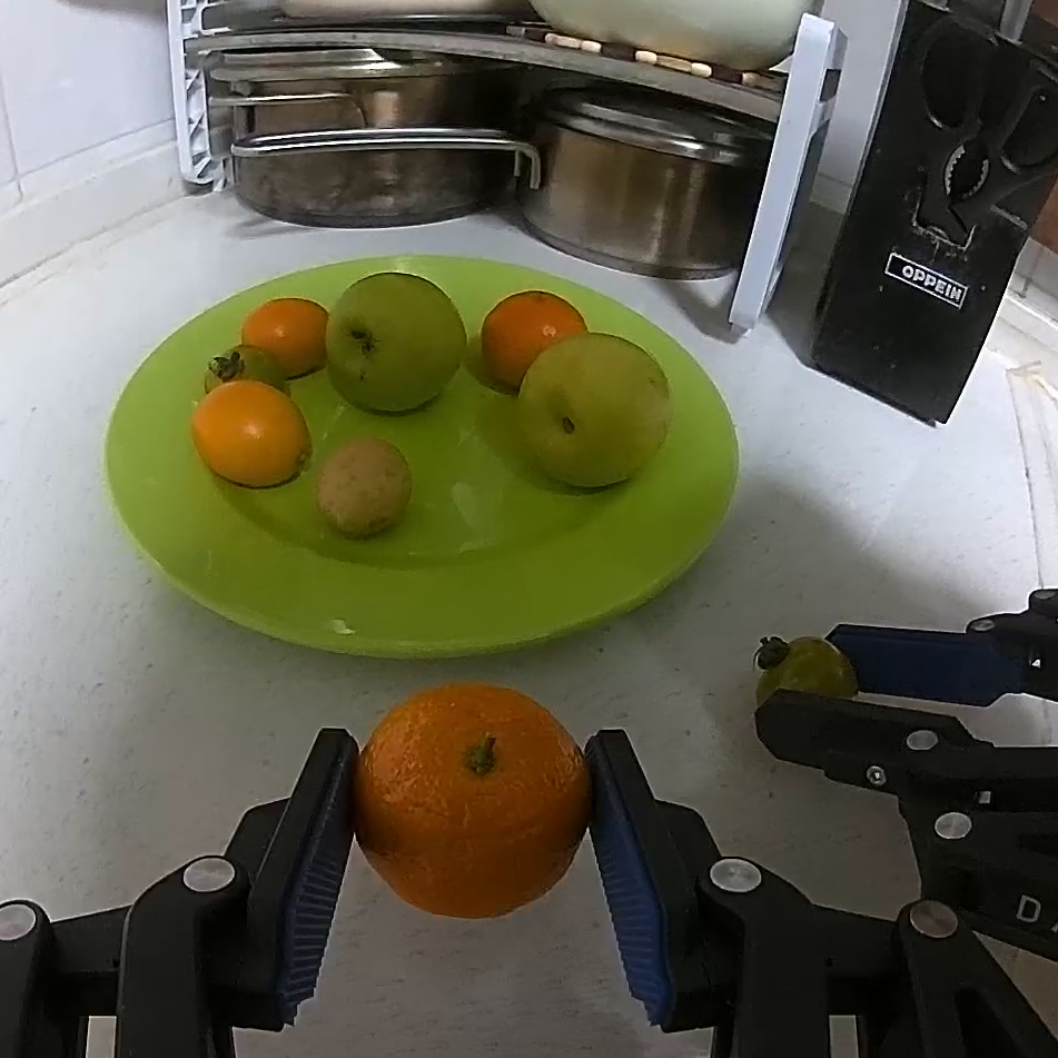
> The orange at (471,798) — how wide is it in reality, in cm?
3.7 centimetres
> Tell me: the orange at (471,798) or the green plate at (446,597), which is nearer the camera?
The orange
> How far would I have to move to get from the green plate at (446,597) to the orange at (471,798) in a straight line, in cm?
8.7 centimetres
